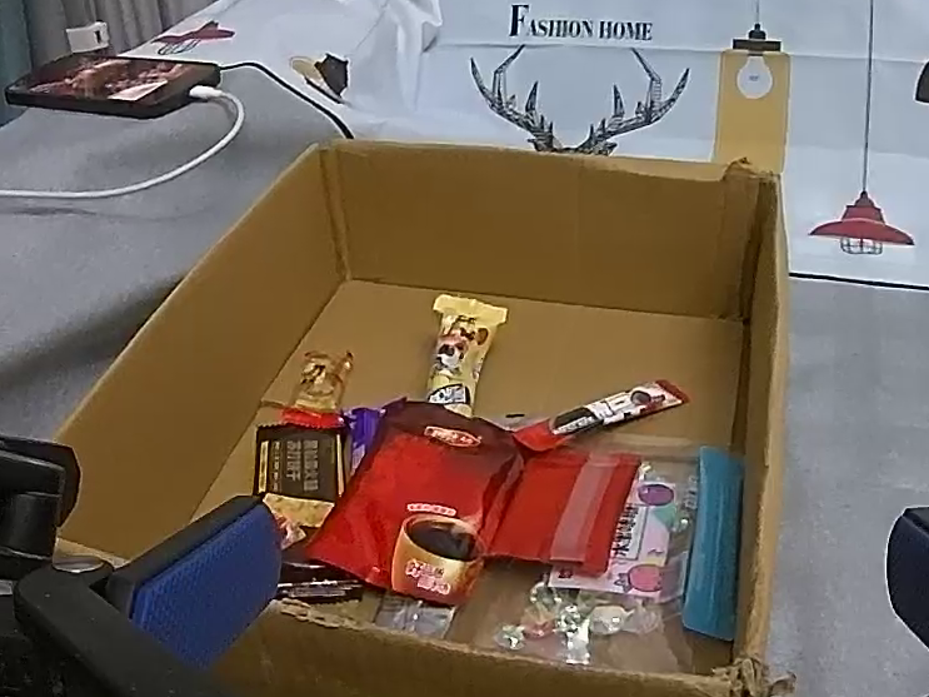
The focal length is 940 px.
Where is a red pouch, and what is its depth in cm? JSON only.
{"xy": [408, 527], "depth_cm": 40.1}
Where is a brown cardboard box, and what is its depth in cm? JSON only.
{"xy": [624, 268], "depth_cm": 57.2}
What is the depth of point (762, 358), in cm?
44.2
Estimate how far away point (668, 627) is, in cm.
37.2
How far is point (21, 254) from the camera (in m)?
0.43
